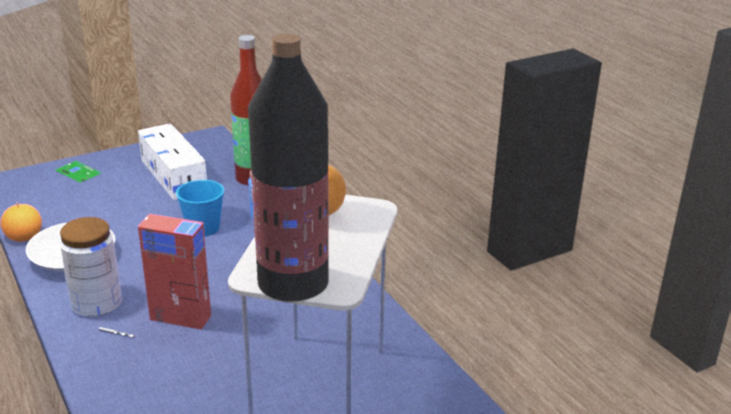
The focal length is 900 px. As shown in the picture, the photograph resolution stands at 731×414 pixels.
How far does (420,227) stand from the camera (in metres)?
2.935

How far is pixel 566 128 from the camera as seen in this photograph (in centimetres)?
255.8

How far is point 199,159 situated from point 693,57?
3214 millimetres

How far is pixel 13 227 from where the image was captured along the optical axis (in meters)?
1.608

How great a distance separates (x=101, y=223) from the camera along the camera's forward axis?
1.427 metres

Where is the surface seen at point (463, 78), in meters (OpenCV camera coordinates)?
(0.437, -0.575, 4.036)

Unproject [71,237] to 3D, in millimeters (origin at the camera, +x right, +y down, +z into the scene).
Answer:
(-452, 47, 1391)

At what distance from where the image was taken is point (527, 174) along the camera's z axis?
2564mm

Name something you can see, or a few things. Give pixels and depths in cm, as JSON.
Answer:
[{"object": "bottle", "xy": [290, 177], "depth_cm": 99.0}, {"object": "box", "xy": [175, 271], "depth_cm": 138.8}]

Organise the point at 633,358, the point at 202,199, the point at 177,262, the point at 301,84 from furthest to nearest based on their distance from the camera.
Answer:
1. the point at 633,358
2. the point at 202,199
3. the point at 177,262
4. the point at 301,84

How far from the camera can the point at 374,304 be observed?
4.927 ft

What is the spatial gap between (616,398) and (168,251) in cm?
133.9

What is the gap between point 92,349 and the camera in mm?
1389

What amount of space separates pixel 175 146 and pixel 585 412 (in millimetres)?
1174

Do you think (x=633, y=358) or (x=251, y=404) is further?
(x=633, y=358)

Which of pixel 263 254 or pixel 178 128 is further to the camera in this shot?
pixel 178 128

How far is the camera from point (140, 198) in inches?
70.43

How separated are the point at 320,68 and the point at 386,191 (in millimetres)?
1164
